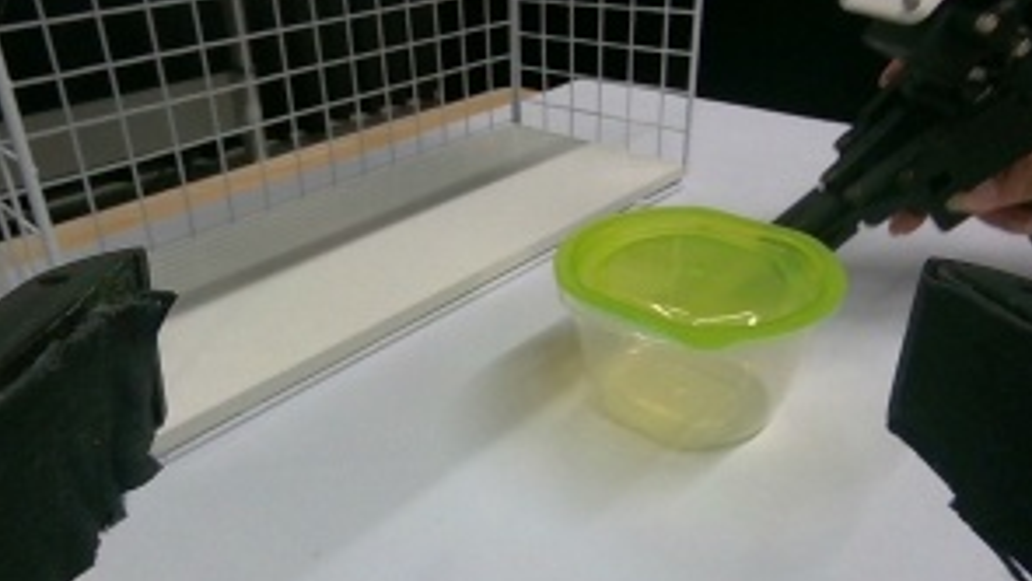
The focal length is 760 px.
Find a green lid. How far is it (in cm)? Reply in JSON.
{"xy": [718, 281], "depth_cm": 30.9}
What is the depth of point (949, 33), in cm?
29.3
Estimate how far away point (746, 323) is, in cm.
24.8
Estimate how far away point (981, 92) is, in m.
0.304
